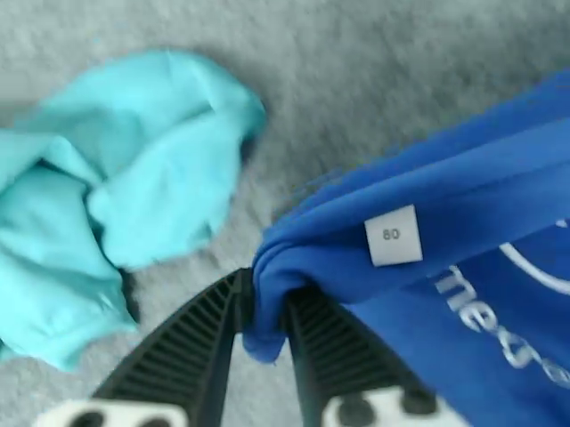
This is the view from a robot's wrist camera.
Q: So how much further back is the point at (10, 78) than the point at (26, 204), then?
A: 2 inches, approximately.
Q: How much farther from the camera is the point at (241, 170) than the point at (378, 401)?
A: 5 inches more distance.
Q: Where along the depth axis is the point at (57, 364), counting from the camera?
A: Roughly 8 inches from the viewpoint.
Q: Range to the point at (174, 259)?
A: Around 9 inches.
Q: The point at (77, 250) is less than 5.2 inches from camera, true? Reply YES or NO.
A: NO.
